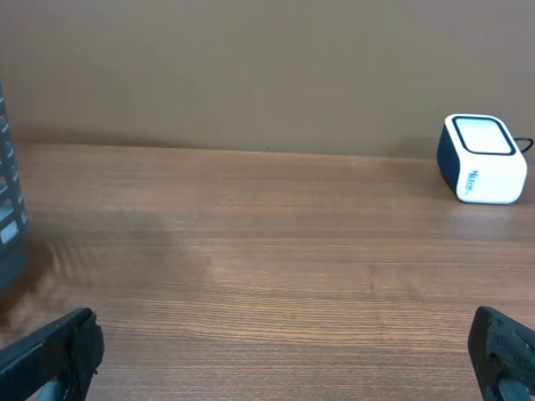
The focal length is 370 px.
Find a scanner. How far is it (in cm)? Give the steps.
Pixel: (482, 160)
Edge pixels: (438, 152), (527, 167)
Size in the image = √((527 − 438)² + (167 − 152)²) = 90 px
Real size ≈ 11.8 cm
Depth = focal length × real size ÷ size in the image = 370 × 11.8 ÷ 90 = 48.5 cm
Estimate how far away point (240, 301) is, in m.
0.33
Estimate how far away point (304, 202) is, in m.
0.49
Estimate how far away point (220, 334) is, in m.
0.30
